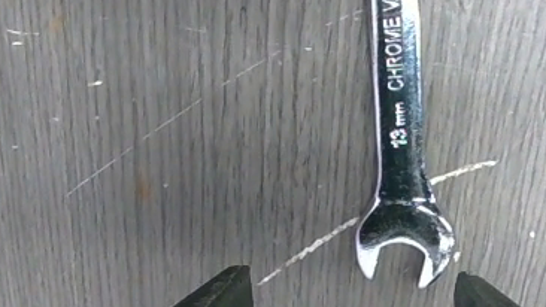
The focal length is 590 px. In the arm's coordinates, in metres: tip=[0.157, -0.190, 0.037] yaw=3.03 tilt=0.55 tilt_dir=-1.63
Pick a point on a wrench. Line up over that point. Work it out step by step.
Wrench: at (405, 215)
Where the gripper would land: (354, 244)
Error right in the picture ≈ 0.015 m
Error up in the picture ≈ 0.010 m
Picture right, in the arm's axes = (cos(yaw), sin(yaw)) = (cos(3.03), sin(3.03)) = (-0.994, 0.111)
Picture up, in the arm's axes = (-sin(yaw), cos(yaw)) = (-0.111, -0.994)
Move = error right × picture right + error up × picture up = 0.015 × (-0.994, 0.111) + 0.010 × (-0.111, -0.994) = (-0.016, -0.008) m
Target = tip + move = (0.157, -0.190) + (-0.016, -0.008) = (0.141, -0.198) m
Length of the move = √((-0.016)² + (-0.008)²) = 0.018 m
Lined up already (within 0.02 m)? 0.018 < 0.02, so yes
